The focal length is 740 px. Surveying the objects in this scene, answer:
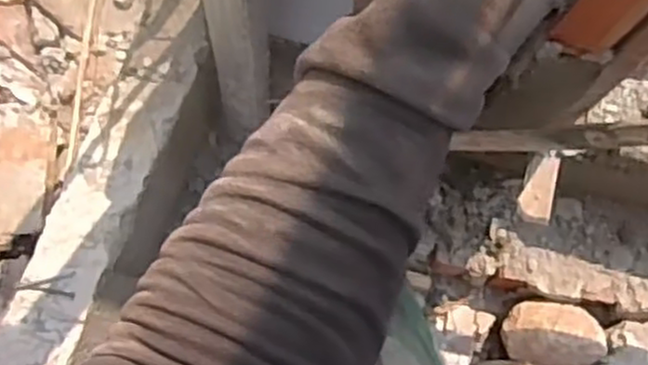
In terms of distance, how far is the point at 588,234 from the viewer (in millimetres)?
846

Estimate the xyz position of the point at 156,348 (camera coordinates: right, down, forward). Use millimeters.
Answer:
(-74, 73, 317)

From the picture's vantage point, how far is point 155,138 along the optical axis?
0.674 m

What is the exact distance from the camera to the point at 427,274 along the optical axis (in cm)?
86.0

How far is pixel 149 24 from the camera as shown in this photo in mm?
718

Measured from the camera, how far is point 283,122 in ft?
1.069

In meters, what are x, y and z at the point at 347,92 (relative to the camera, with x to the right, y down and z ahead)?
(0.009, -0.036, 0.311)

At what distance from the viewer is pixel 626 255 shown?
33.31 inches

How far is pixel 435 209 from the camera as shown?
32.59 inches

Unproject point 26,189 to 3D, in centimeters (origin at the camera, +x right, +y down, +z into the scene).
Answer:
(-37.8, 1.0, 92.3)

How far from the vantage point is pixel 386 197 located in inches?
12.96

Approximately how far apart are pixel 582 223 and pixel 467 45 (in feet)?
1.988

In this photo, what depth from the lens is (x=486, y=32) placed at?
11.98 inches
